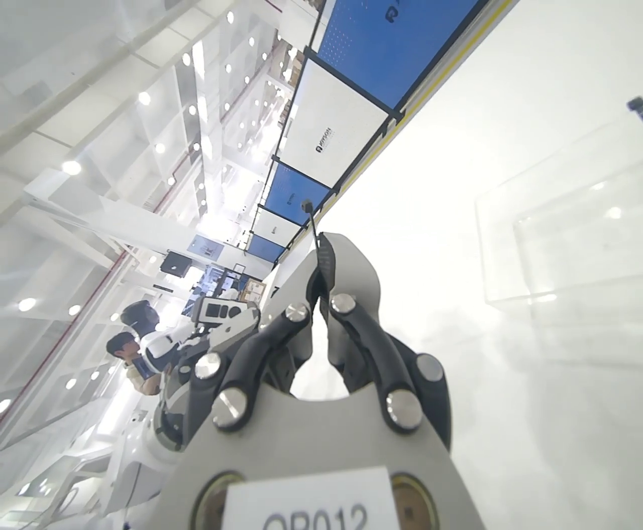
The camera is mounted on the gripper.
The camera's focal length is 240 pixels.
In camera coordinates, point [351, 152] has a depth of 271.5 cm.
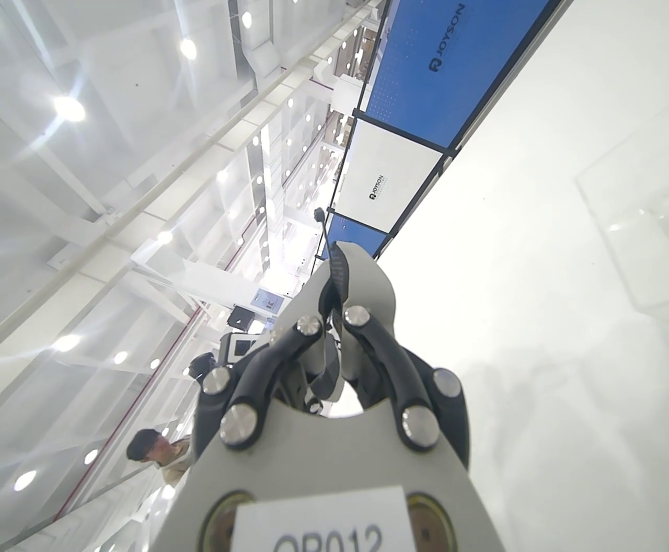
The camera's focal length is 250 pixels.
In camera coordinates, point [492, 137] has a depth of 37.0 cm.
